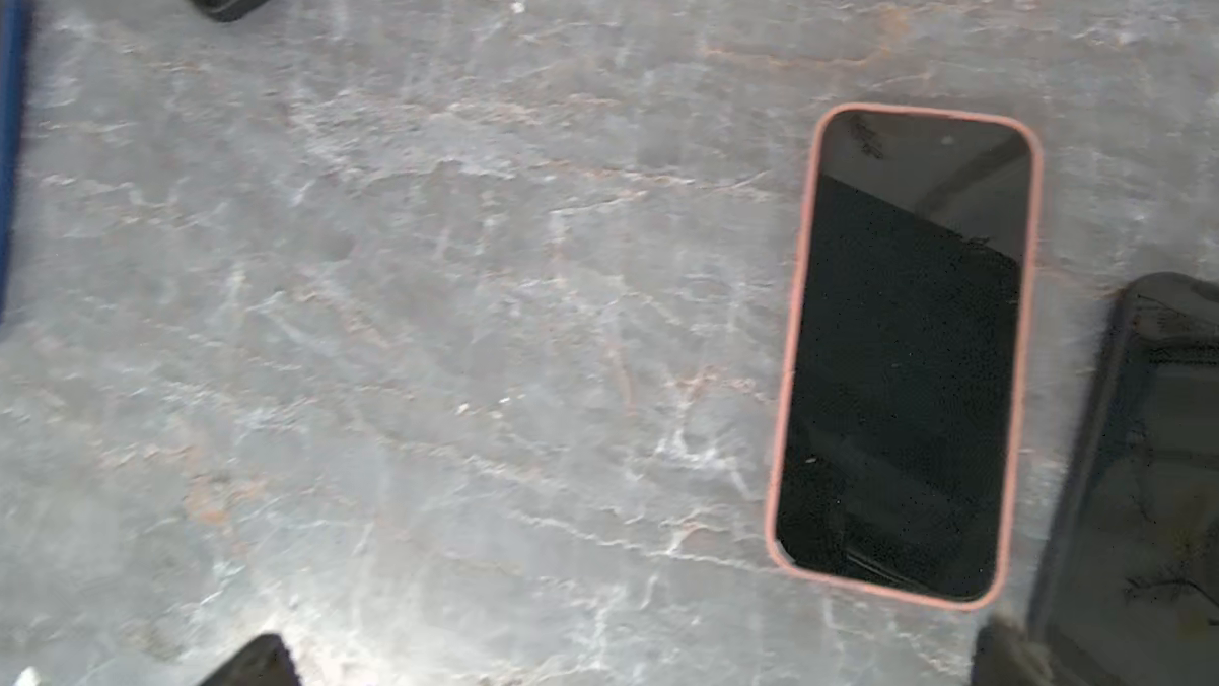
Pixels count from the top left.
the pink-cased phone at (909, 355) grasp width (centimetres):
7.4
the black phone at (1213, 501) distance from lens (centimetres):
20.9
